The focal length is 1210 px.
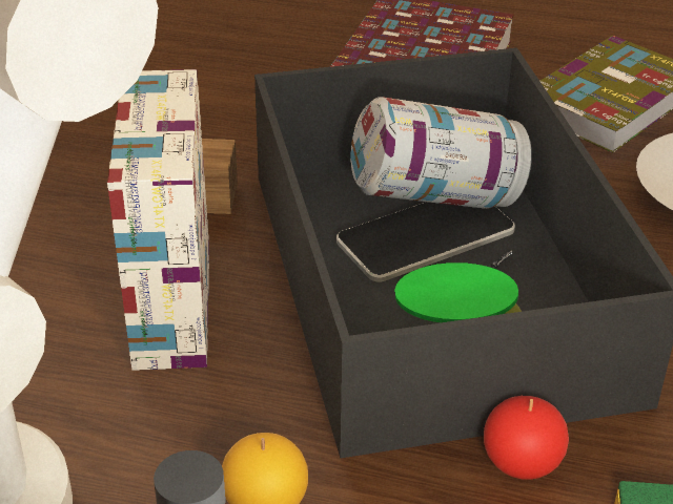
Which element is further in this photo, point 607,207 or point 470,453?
point 607,207

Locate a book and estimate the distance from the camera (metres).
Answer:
(618,90), 1.306 metres

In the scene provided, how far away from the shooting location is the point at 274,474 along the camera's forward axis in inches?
33.30

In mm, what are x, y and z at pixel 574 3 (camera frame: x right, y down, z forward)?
(299, -312, 1523)

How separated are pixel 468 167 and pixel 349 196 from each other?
0.15 metres

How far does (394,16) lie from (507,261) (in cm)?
42.5

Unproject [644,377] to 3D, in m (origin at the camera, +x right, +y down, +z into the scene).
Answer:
(0.240, 0.098, 0.946)

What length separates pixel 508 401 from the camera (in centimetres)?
90.4

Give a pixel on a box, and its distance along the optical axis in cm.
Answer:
(161, 219), 90.6 cm

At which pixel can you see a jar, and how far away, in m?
(440, 154), 1.079 m

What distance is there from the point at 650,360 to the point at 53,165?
0.63m

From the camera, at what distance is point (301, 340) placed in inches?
40.59

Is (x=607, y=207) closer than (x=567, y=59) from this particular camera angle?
Yes

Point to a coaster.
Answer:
[455,292]

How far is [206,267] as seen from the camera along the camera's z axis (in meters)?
1.06

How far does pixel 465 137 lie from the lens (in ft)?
3.58

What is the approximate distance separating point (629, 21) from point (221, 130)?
543mm

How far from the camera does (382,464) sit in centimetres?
92.4

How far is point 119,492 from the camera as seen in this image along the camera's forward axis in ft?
2.95

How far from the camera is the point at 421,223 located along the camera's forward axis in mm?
1144
